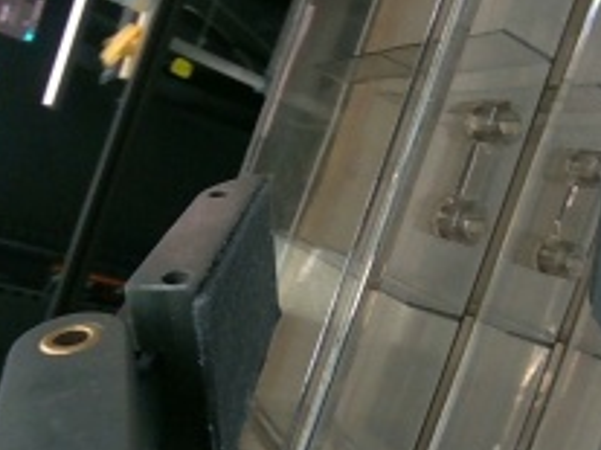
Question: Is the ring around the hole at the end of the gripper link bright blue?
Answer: No, that ring is a brass or gold colour.

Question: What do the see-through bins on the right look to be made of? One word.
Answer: Plastic

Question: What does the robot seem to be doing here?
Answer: It seems to be reaching toward or handling the clear compartments, though nothing is clearly gripped.

Question: the depth at pixel 91,227? Roughly is fine.
Answer: 997 mm

